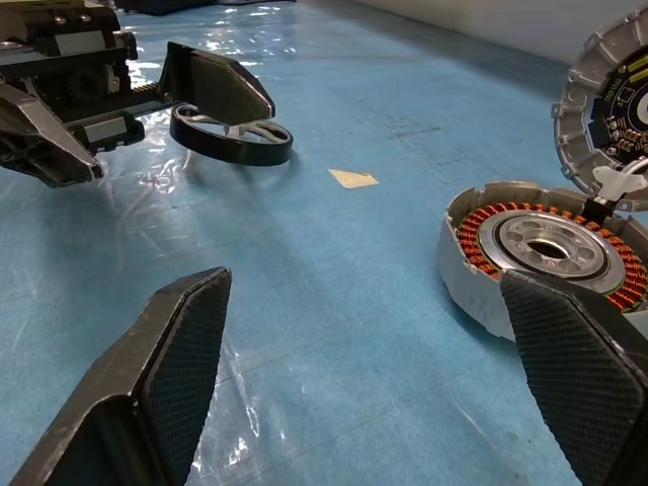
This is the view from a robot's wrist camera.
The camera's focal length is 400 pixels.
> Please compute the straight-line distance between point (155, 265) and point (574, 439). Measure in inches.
7.1 inches.
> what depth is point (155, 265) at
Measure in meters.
0.199 meters.
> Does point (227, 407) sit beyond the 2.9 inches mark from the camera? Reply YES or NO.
YES.
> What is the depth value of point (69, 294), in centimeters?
18.1 centimeters.
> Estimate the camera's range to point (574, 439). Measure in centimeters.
7.3 centimeters.
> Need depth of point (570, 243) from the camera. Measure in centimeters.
17.8 centimeters.
